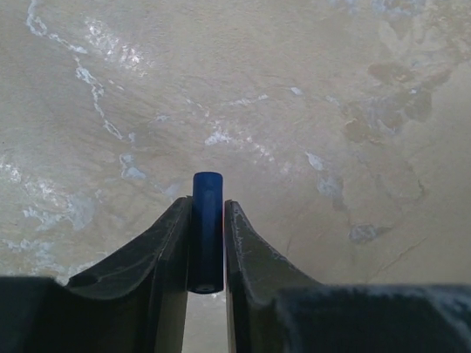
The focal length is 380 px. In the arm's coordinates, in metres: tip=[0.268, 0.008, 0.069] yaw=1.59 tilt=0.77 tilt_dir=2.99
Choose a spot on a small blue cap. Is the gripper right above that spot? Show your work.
Small blue cap: pixel (207, 235)
Spot straight below the gripper: (207, 208)
Gap right in the picture ≈ -0.003 m
Gap up in the picture ≈ -0.003 m
Picture right, in the arm's axes = (cos(yaw), sin(yaw)) = (cos(1.59), sin(1.59)) = (-0.019, 1.000)
Picture up, in the arm's axes = (-sin(yaw), cos(yaw)) = (-1.000, -0.019)
Move = gap right × picture right + gap up × picture up = -0.003 × (-0.019, 1.000) + (-0.003) × (-1.000, -0.019) = (0.003, -0.003) m
Goal = tip + move = (0.268, 0.008) + (0.003, -0.003) = (0.271, 0.005) m
Length of the move = √(0.003² + (-0.003)²) = 0.004 m
Lined up (within 0.02 m)? 0.004 < 0.02, so yes
